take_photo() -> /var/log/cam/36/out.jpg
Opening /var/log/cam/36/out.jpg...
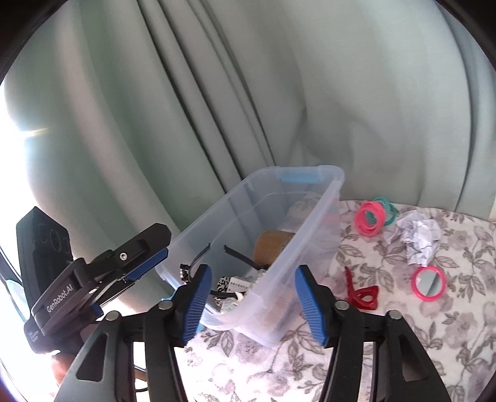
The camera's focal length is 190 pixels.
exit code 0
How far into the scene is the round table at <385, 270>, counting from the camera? 271 mm
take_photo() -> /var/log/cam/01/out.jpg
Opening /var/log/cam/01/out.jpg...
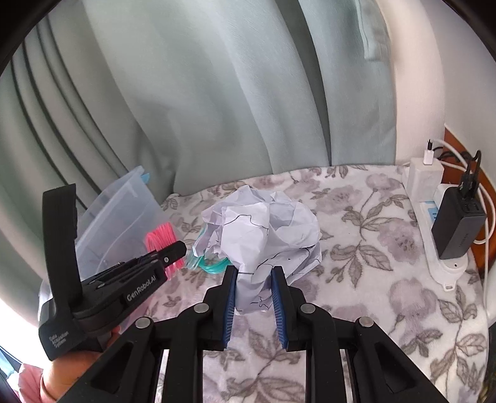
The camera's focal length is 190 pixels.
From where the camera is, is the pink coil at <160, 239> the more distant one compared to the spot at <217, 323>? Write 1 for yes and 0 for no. 1
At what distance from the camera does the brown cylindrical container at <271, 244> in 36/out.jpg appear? 333 mm
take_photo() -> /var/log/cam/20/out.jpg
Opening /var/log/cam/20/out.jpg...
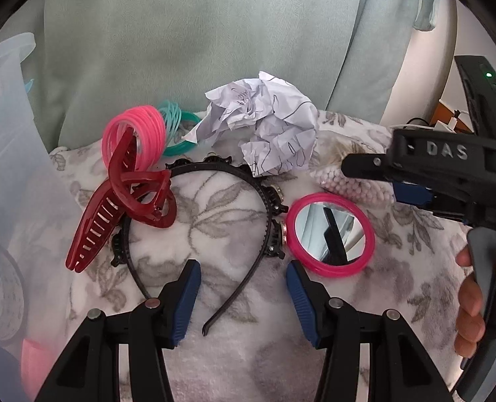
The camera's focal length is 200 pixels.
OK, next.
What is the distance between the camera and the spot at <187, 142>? 194 mm
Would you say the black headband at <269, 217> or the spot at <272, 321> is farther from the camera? the black headband at <269, 217>
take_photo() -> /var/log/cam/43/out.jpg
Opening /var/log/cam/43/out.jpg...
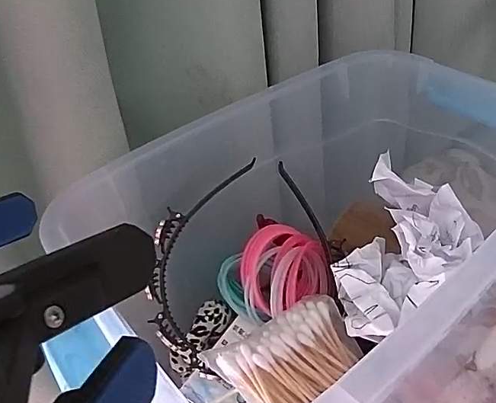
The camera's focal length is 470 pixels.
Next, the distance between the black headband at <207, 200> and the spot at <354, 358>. 155 mm
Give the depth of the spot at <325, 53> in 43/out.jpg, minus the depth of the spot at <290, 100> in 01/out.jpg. 172 mm
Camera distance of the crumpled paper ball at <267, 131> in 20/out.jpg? 137 mm
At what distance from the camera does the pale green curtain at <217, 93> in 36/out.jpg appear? 340 mm
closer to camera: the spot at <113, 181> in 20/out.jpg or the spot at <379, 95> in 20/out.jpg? the spot at <113, 181> in 20/out.jpg
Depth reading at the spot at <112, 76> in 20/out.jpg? 165 mm
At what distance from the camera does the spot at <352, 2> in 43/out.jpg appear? 379 mm
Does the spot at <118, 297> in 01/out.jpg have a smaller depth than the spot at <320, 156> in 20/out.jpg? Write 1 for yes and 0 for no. 1
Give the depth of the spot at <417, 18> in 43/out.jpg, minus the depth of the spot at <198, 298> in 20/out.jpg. 307 mm
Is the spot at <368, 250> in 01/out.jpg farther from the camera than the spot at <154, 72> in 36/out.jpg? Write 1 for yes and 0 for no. 0
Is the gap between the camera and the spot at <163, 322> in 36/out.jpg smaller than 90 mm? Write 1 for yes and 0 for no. 1
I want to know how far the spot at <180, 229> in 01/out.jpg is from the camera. 399 mm
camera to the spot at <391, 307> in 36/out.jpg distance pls 214 mm
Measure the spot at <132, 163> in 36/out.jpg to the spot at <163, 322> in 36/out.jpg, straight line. 271 mm
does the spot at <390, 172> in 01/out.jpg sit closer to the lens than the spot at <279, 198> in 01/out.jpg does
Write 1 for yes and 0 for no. 0
